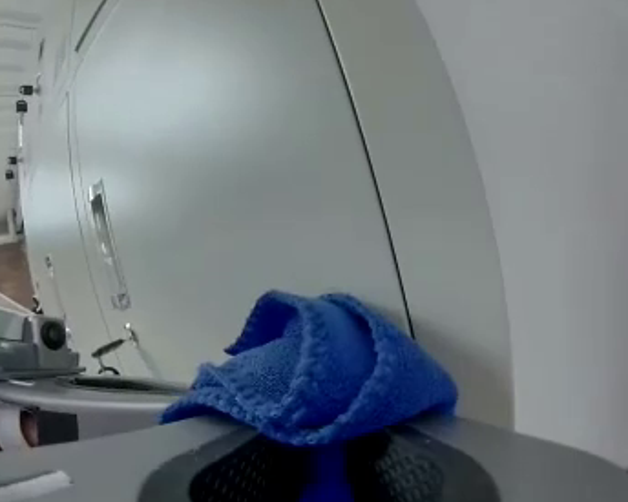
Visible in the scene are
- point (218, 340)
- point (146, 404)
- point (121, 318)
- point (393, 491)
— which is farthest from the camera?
point (121, 318)

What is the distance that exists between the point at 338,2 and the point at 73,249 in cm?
34.4

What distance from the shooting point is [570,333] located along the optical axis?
0.070 m

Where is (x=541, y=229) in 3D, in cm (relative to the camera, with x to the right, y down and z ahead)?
(7.1, -0.7, 7.1)

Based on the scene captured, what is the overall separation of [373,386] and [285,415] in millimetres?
25

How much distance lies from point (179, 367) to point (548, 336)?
205mm

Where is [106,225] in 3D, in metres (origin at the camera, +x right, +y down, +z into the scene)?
(-0.169, -0.021, 0.195)

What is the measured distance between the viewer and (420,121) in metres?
0.074

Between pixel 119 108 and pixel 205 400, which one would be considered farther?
pixel 119 108

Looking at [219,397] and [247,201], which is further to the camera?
[247,201]

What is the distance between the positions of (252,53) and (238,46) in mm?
11

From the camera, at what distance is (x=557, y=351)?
0.073 meters

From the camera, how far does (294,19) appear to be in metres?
0.088

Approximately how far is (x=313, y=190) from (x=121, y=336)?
239mm

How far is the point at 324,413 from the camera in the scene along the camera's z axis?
0.221 ft

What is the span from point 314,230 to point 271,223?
20 millimetres

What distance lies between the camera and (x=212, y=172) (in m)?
0.122

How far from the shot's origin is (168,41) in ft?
0.414

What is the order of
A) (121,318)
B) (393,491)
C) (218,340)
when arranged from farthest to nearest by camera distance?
1. (121,318)
2. (218,340)
3. (393,491)

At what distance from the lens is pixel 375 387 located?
0.235ft

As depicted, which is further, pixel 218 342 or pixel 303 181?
pixel 218 342

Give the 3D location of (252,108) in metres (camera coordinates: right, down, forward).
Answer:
(-0.025, -0.058, 0.104)

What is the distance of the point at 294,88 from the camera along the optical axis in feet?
0.306
